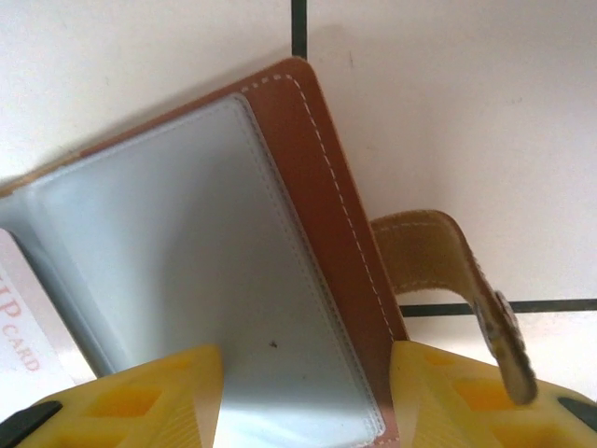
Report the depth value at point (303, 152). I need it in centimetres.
around 8.6 cm
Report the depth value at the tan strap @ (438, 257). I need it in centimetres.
around 10.1 cm
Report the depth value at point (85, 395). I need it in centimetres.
around 6.7 cm
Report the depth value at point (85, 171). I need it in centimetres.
around 8.7 cm
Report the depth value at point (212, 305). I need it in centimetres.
around 9.5 cm
